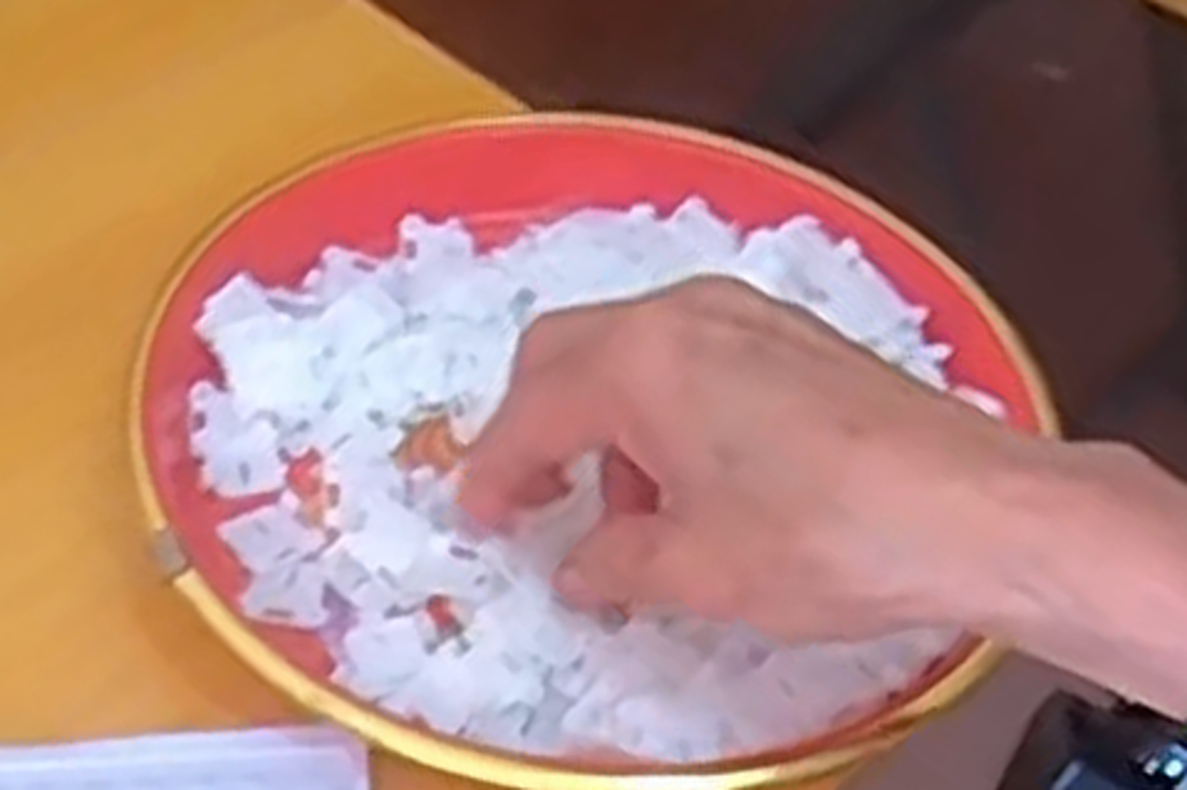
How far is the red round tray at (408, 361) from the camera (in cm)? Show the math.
Edge pixels: (131, 430), (1053, 430)
Actual size ≈ 22.6 cm
Apparent size = 1053 − 131 = 922 px
Focal length ≈ 1890 px
Distance from the camera = focal length × actual size / apparent size = 1890 × 22.6 / 922 = 46.3 cm
